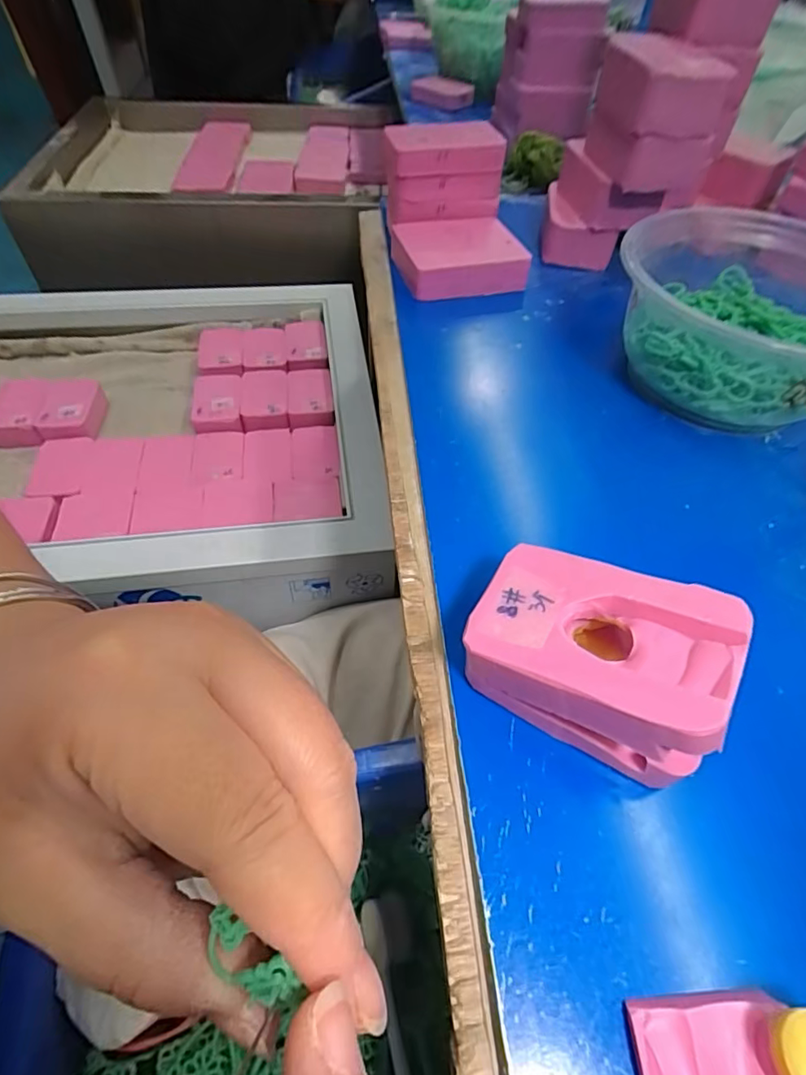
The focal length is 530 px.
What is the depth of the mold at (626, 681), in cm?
16.0
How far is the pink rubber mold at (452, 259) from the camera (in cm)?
34.4
